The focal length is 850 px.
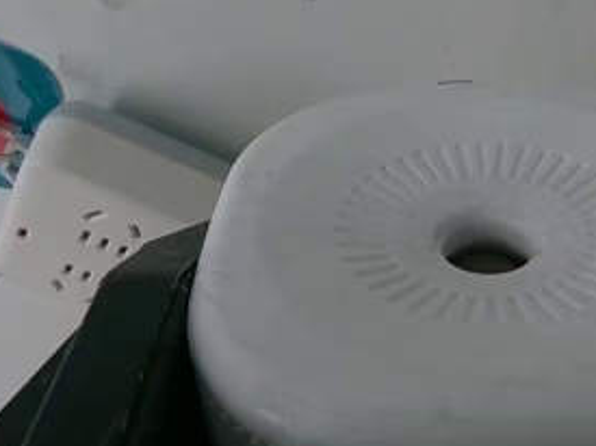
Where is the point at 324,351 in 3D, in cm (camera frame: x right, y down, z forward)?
(0.2, 1.0, 6.6)

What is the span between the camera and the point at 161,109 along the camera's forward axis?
28.5 centimetres

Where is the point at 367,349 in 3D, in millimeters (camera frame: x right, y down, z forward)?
(5, 10, 66)

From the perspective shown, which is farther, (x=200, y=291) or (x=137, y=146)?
(x=137, y=146)

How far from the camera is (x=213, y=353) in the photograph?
6.9 centimetres

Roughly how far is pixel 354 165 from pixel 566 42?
6.52 inches

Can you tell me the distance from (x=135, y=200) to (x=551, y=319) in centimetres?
22.4

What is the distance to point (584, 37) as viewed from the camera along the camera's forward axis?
22.6 centimetres

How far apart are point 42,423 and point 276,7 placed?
19.6cm

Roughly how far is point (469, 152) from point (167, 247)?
3.2 cm

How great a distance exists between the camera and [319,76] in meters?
0.26

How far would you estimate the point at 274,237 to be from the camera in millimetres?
76

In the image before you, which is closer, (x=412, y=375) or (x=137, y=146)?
(x=412, y=375)

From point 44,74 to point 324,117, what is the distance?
21.5cm

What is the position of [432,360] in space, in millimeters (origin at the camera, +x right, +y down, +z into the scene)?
(10, 10, 65)

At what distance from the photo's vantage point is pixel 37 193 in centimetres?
28.3

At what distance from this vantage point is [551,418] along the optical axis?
6.1 cm

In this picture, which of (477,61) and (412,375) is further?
(477,61)

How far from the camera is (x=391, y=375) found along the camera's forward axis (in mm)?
64

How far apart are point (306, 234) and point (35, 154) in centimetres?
21.8

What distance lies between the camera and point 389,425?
62 millimetres
